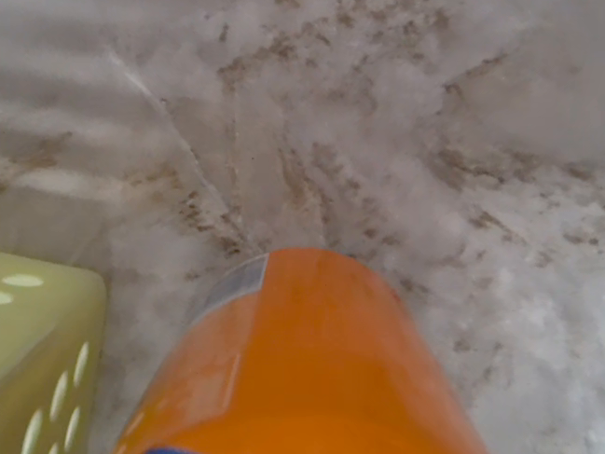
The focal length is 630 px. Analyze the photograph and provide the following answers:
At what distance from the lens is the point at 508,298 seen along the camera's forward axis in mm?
171

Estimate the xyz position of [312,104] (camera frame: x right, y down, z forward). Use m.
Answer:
(0.003, -0.030, 0.161)

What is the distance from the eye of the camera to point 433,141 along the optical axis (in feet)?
0.536

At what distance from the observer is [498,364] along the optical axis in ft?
0.570

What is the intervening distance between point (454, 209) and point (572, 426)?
0.066 metres

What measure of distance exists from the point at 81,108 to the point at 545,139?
0.397ft

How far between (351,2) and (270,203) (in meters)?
0.053

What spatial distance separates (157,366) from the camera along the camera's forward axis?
0.172 meters

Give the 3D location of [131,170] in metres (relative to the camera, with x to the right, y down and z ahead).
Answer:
(-0.045, -0.014, 0.163)

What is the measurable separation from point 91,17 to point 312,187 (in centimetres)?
7.0

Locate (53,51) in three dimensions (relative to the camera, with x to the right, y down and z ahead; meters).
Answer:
(-0.064, -0.042, 0.158)

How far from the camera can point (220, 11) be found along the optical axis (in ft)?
0.514

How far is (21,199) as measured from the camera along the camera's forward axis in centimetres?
16.4

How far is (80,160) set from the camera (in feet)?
0.534

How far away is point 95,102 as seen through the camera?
160 mm

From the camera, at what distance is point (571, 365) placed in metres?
0.174
